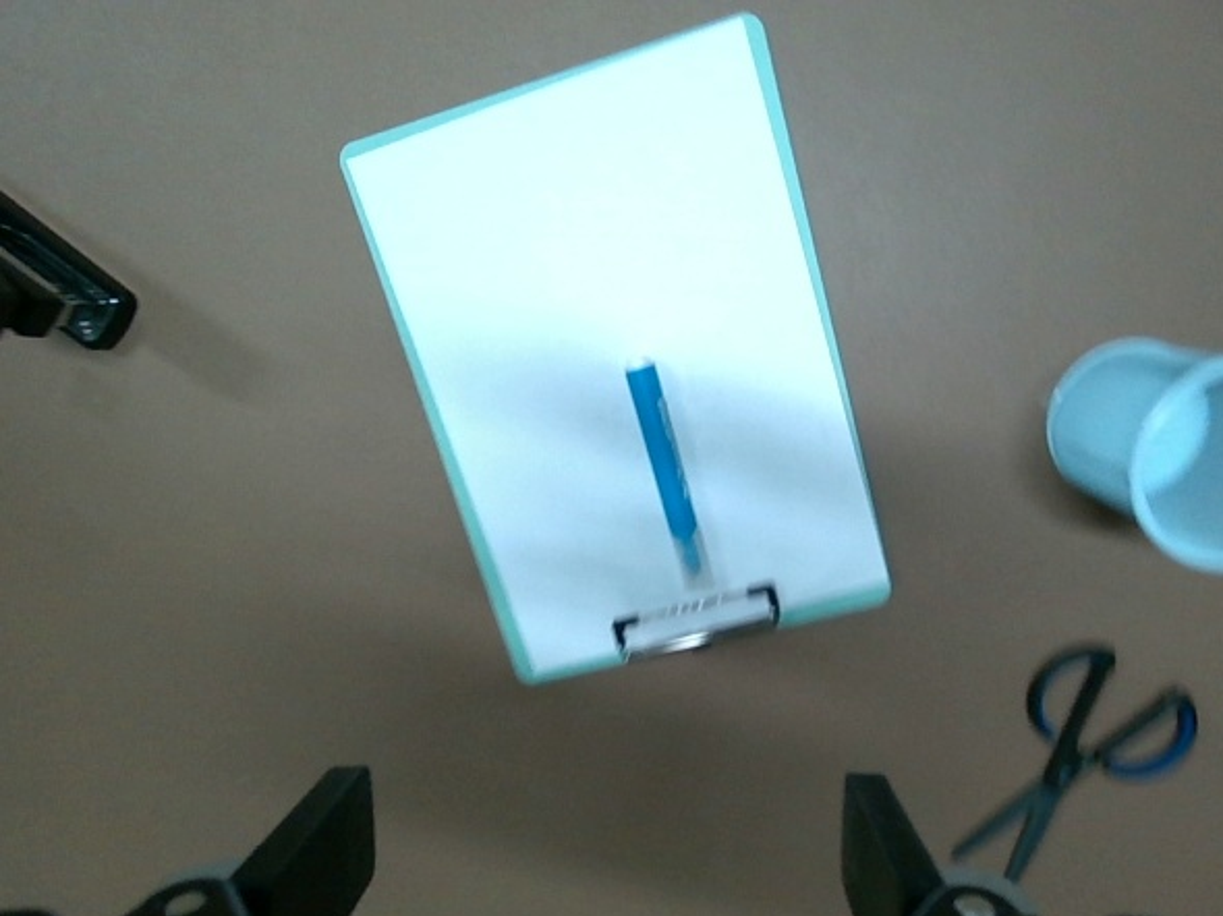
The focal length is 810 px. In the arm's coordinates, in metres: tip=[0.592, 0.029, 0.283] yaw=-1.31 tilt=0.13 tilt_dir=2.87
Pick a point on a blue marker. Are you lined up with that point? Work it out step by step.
Blue marker: at (664, 465)
Going straight down, the gripper lands at: (675, 499)
Error right in the image ≈ -0.006 m
Error up in the image ≈ 0.018 m
Image right, in the arm's axes = (cos(yaw), sin(yaw)) = (cos(-1.31), sin(-1.31)) = (0.258, -0.966)
Image up, in the arm's axes = (-sin(yaw), cos(yaw)) = (0.966, 0.258)
Move = error right × image right + error up × image up = -0.006 × (0.258, -0.966) + 0.018 × (0.966, 0.258) = (0.016, 0.010) m
Goal = tip + move = (0.592, 0.029) + (0.016, 0.010) = (0.608, 0.039) m
Distance to move = √(0.016² + 0.010²) = 0.019 m
Lined up (within 0.02 m)? 0.019 < 0.02, so yes
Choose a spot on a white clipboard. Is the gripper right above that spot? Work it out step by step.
White clipboard: at (562, 251)
Going straight down, the gripper lands at: (675, 499)
Error right in the image ≈ -0.057 m
Error up in the image ≈ 0.128 m
Image right, in the arm's axes = (cos(yaw), sin(yaw)) = (cos(-1.31), sin(-1.31)) = (0.258, -0.966)
Image up, in the arm's axes = (-sin(yaw), cos(yaw)) = (0.966, 0.258)
Move = error right × image right + error up × image up = -0.057 × (0.258, -0.966) + 0.128 × (0.966, 0.258) = (0.109, 0.088) m
Goal = tip + move = (0.592, 0.029) + (0.109, 0.088) = (0.701, 0.117) m
Distance to move = √(0.109² + 0.088²) = 0.140 m
Lined up (within 0.02 m)? 0.140 ≥ 0.02, so no
